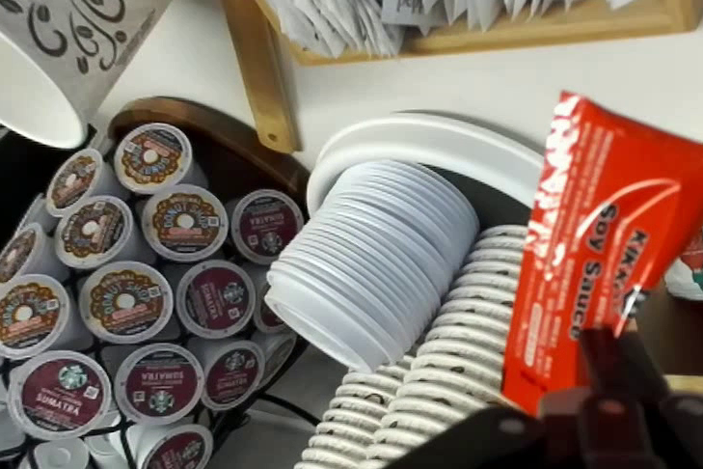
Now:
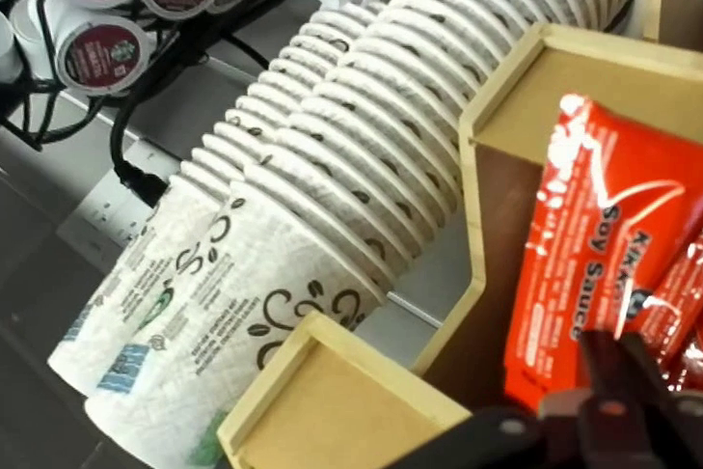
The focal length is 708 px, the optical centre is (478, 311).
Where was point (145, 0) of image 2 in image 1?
[205, 402]
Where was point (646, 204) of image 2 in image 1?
moved
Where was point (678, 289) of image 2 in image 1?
out of view
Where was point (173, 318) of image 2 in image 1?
out of view
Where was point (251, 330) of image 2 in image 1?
out of view
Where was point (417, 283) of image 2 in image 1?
out of view
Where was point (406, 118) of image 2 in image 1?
hidden
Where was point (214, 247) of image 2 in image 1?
out of view
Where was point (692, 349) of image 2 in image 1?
out of view
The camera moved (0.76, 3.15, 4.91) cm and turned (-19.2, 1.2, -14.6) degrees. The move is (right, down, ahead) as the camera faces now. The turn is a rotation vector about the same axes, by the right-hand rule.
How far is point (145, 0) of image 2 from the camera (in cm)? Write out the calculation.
Same point in image 1: (205, 402)
Lens distortion: small
Corrected for the turn = (205, 402) rotated by (19.2, -1.2, 14.6) degrees = (196, 87)
Disparity in y = 87 - 0 = 87 px
Pixels from centre = 87 - 311 = -224 px
Depth = (focal length × move down - pixels from centre × move ahead) / disparity = (708 × 3.15 - (-224) × 4.91) / 87 = (2230.2 - (-1099.84)) / 87 = 3330.04 / 87 = 38.3 cm
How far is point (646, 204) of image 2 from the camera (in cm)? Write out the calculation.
Same point in image 1: it moved, so can't triangulate
Depth by eye ≈ 15.3 cm
